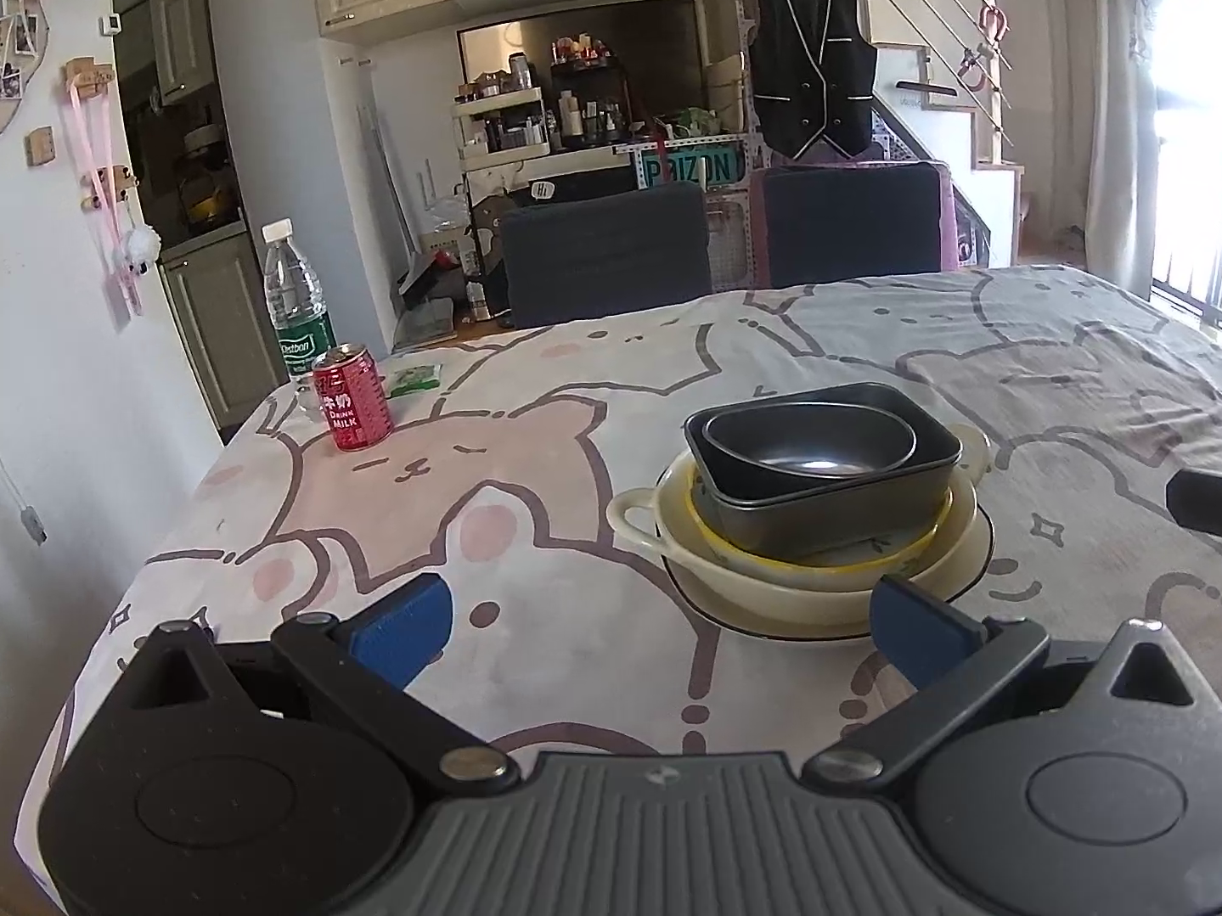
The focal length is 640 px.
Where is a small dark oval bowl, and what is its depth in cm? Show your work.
Pixel: (801, 446)
Endpoints: (713, 445), (915, 445)
Apparent span = 915 - 713 = 202 px
Real span ~ 11.4 cm
Distance from the camera = focal length * real span / apparent span = 640 * 11.4 / 202 = 36.1 cm
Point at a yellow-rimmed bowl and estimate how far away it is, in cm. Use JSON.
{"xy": [891, 557], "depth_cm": 29.3}
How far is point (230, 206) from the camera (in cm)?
193.6
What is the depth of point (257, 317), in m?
2.14
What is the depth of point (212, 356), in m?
2.17
